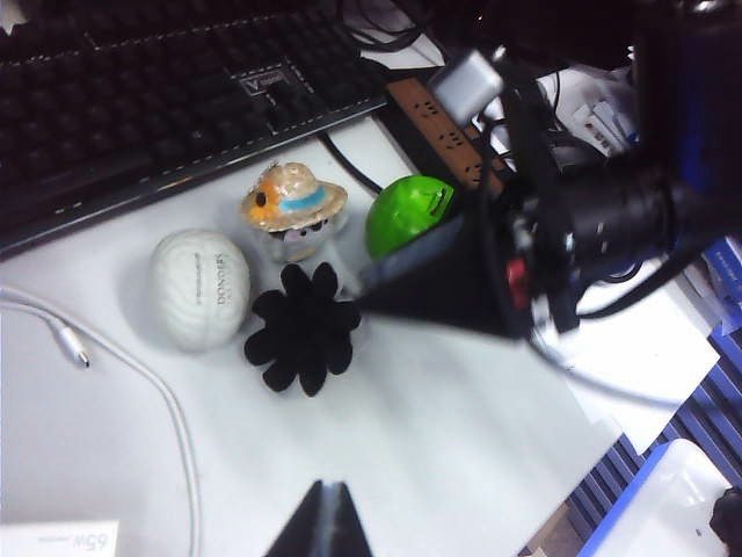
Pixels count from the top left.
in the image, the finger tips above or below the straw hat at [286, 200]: below
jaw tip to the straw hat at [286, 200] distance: 11 inches
